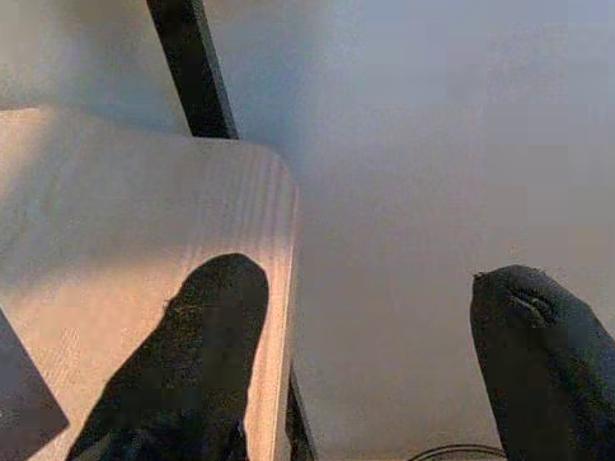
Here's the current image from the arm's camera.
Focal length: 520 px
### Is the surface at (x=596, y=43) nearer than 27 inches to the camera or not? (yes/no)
yes

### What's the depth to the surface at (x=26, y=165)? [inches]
10.1 inches or so.

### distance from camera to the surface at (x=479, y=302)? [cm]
Roughly 9.7 centimetres from the viewpoint.

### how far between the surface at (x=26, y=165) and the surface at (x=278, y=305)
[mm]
Looks like 157 millimetres.

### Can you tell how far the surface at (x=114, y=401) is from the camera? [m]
About 0.064 metres.

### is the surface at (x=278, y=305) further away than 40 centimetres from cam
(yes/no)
no

